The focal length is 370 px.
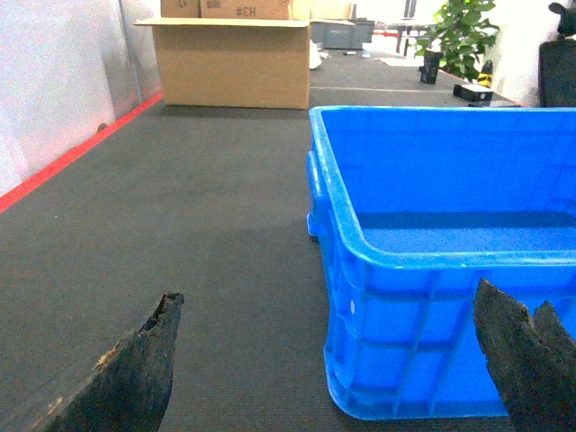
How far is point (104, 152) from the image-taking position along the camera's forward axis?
78.7 centimetres

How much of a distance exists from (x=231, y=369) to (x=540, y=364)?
293mm

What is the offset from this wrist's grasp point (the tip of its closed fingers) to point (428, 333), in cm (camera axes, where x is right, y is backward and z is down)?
(7.8, -13.8, 4.9)

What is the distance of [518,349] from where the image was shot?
3.29 inches

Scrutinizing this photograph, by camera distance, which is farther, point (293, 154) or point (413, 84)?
point (413, 84)

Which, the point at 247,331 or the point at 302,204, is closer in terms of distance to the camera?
the point at 247,331

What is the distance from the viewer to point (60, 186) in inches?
25.26

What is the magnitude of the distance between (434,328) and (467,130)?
337mm

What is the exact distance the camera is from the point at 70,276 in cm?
43.4

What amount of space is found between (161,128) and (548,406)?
98.9 centimetres

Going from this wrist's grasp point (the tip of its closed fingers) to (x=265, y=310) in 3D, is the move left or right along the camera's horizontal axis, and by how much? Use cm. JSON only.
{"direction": "left", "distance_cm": 4.2}

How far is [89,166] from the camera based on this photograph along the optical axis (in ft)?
2.359

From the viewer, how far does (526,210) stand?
550mm

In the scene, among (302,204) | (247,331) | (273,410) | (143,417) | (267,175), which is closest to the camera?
(143,417)

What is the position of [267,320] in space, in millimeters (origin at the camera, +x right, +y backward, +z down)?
(-30, -379, 100)

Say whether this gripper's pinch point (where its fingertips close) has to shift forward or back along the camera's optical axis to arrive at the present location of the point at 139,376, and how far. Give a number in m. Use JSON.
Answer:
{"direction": "back", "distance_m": 0.022}

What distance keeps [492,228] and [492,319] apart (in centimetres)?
47.8

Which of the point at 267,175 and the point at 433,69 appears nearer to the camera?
the point at 267,175

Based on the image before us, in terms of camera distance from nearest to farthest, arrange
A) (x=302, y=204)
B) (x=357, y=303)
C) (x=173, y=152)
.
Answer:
(x=357, y=303), (x=302, y=204), (x=173, y=152)

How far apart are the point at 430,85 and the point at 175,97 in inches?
40.51

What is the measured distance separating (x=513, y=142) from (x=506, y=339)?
1.600ft

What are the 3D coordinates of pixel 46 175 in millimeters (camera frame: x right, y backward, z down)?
(-491, -711, -96)

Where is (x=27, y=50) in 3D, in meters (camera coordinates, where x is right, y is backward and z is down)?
(-0.509, -0.686, -0.330)

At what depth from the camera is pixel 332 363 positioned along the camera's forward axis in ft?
0.999

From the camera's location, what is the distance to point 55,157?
2.523 ft

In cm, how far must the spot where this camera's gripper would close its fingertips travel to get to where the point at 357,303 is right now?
14.2

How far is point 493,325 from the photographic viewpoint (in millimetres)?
94
